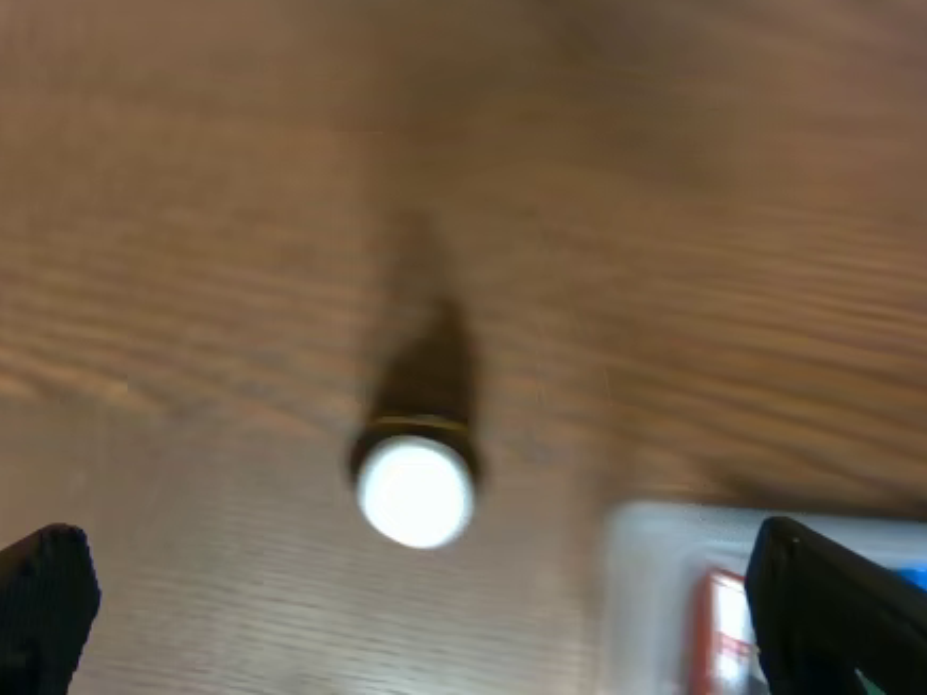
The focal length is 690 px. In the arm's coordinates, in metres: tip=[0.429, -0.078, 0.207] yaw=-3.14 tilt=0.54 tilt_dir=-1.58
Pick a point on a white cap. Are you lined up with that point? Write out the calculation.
White cap: pixel (415, 485)
Where the gripper would land: (398, 460)
Gap right in the picture ≈ 0.005 m
Gap up in the picture ≈ -0.007 m
Picture right, in the arm's axes = (cos(yaw), sin(yaw)) = (cos(-3.14), sin(-3.14)) = (-1.000, -0.002)
Picture up, in the arm's axes = (-sin(yaw), cos(yaw)) = (0.002, -1.000)
Move = gap right * picture right + gap up * picture up = 0.005 * (-1.000, -0.002) + (-0.007) * (0.002, -1.000) = (-0.005, 0.007) m
New position = tip + move = (0.429, -0.078) + (-0.005, 0.007) = (0.424, -0.071) m
Length of the move = sqrt((-0.005)^2 + 0.007^2) = 0.009 m
Lined up (within 0.02 m)? 0.009 < 0.02, so yes
